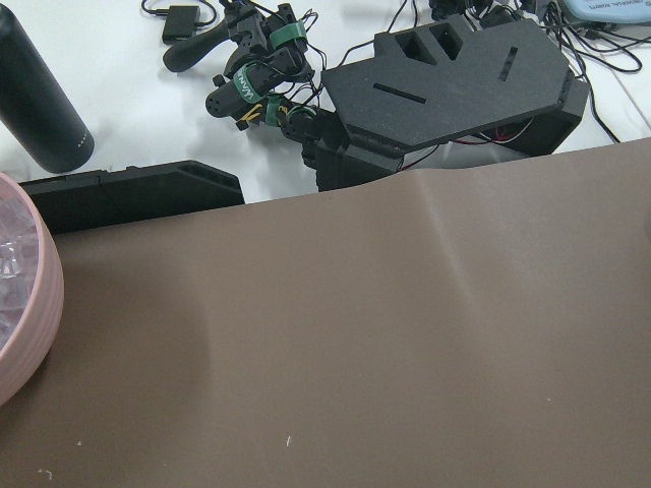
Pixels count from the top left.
### Of the spot at [45, 115] and the spot at [244, 236], which one is farther from the camera?
The spot at [45, 115] sits farther back.

### Of the spot at [537, 296] and the spot at [154, 82], which one is farther from the camera?
The spot at [154, 82] sits farther back.

### How far is the spot at [292, 380] from where the picture was taken? Give it in cm.
35.2 centimetres or so.

### What is the depth value of the spot at [506, 371]? Give it in cm.
Depth: 35.5 centimetres.

### For this image, determine the depth of the spot at [330, 278]. Give it in cm.
About 39.1 centimetres from the camera.

### Could you tell me how far apart the spot at [244, 236] and the spot at [292, 380] really are? Give it in cm.
Straight line: 13.1 centimetres.

